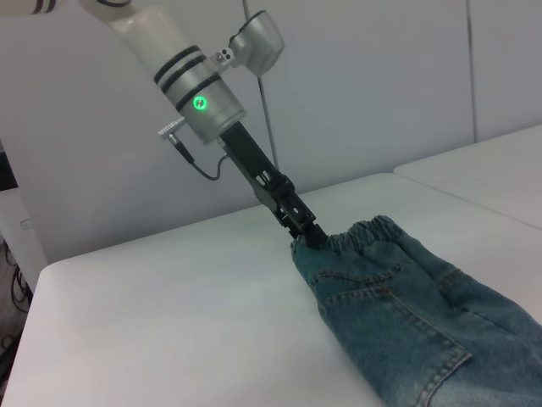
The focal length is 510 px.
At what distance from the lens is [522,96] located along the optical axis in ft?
3.031

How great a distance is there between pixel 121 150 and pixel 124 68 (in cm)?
12.1

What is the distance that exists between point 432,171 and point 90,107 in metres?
0.538

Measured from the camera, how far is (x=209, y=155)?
81.5 centimetres

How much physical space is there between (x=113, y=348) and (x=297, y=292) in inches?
7.65

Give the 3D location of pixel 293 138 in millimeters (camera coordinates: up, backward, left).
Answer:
(108, -837, -28)

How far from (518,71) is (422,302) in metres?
0.629

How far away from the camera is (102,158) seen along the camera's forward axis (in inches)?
30.43

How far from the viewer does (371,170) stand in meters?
0.894

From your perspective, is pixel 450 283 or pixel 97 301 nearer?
pixel 450 283

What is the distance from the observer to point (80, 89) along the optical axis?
735 mm

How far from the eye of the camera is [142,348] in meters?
0.505

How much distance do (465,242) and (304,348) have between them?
9.68 inches

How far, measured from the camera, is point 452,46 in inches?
33.56

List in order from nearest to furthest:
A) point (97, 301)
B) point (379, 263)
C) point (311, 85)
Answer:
point (379, 263) → point (97, 301) → point (311, 85)

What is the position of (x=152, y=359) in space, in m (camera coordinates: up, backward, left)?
(-0.145, -0.484, 0.116)

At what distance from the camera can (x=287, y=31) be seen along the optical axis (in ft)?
2.533

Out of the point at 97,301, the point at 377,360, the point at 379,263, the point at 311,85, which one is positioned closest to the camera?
the point at 377,360

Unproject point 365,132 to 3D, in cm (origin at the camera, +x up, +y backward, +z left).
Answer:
(12.2, -86.6, -15.0)

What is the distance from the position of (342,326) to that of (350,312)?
15 millimetres

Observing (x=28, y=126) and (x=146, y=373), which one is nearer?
(x=146, y=373)

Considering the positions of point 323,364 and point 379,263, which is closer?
point 323,364

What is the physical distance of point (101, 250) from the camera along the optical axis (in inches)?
31.21
